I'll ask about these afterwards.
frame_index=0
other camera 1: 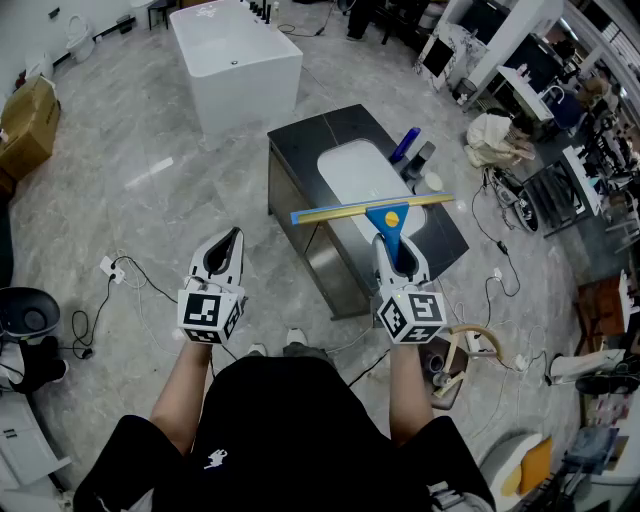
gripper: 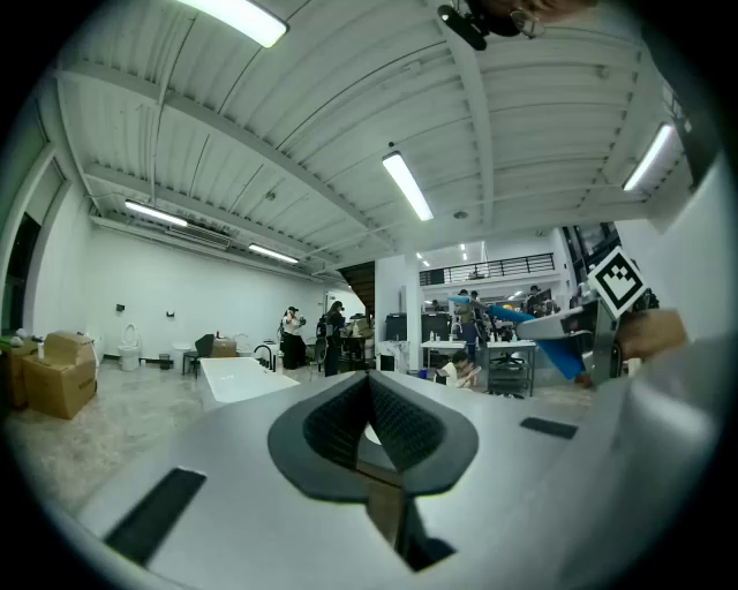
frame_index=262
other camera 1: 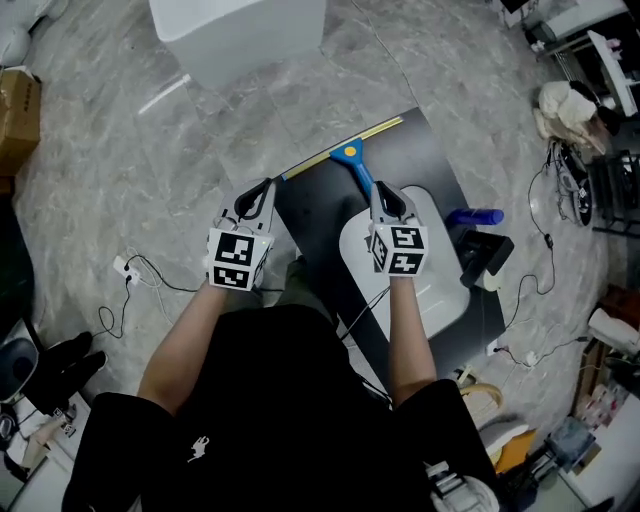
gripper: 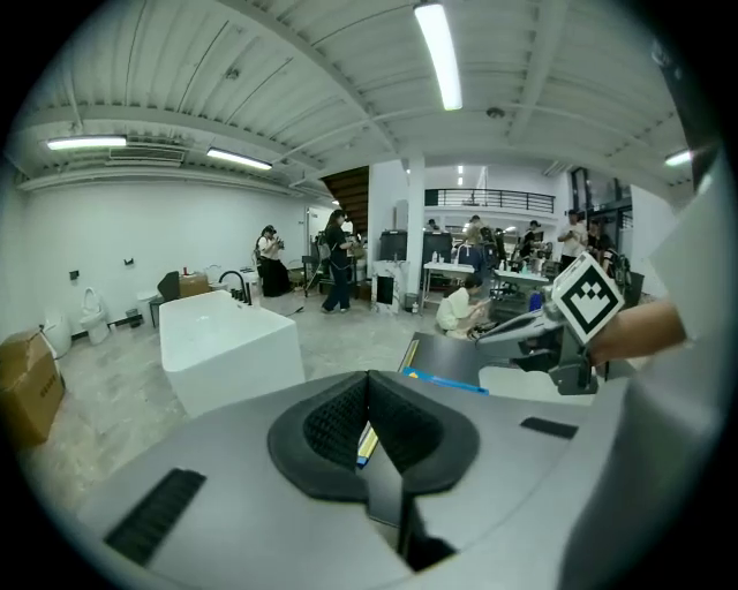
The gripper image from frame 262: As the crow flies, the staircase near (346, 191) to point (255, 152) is 2.18 m.
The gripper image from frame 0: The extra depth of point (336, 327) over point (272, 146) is 1.69 m.
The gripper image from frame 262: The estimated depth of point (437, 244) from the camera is 2.76 m.
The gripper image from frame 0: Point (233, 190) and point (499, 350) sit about 4.45 m from each other.
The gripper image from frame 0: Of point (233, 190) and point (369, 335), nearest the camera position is point (233, 190).
